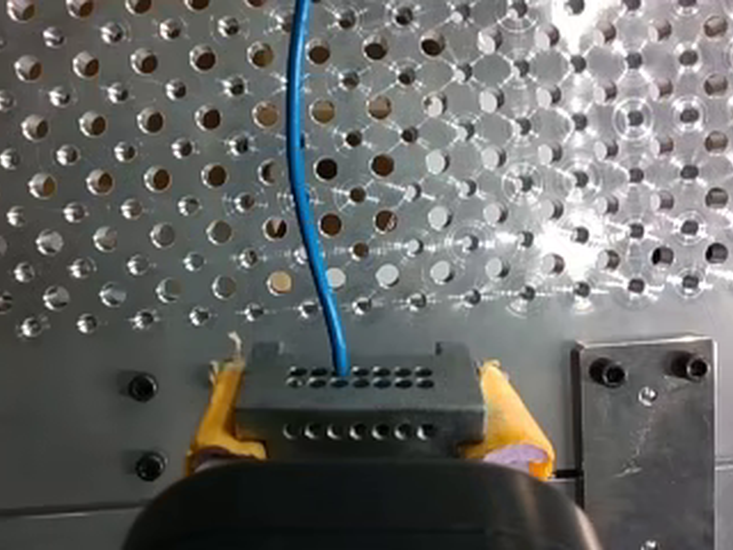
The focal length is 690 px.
[request] How far is the dark connector at pixel (x=360, y=402) from where the picture was taken?
(A) 21.0cm
(B) 75.6cm
(C) 39.8cm
(D) 11.0cm
[reply] D
[request] How far is pixel (x=434, y=372) from where the picture was taken?
(A) 12.0cm
(B) 19.0cm
[reply] A
[request] How far is pixel (x=195, y=118) from where the picture was taken?
(A) 7.2cm
(B) 13.3cm
(C) 24.3cm
(D) 44.6cm
[reply] C
